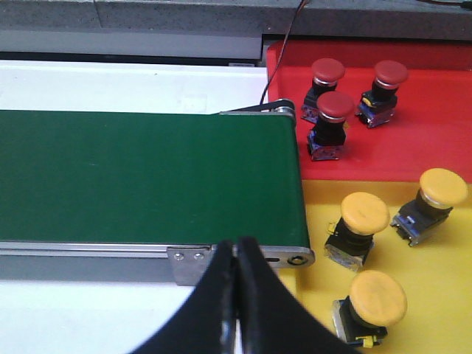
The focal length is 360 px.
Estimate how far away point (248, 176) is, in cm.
32.3
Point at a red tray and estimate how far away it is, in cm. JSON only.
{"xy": [426, 136], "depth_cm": 45.3}
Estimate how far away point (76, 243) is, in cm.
28.1
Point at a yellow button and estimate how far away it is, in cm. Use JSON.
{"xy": [377, 298], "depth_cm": 24.6}
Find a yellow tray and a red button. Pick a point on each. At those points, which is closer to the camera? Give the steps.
Yellow tray: at (433, 272), depth ~ 33.9 cm
Red button: at (328, 70), depth ~ 41.1 cm
Compare the depths: 33.9 < 41.1
Closer to the camera: yellow tray
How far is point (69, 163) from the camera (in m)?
0.331
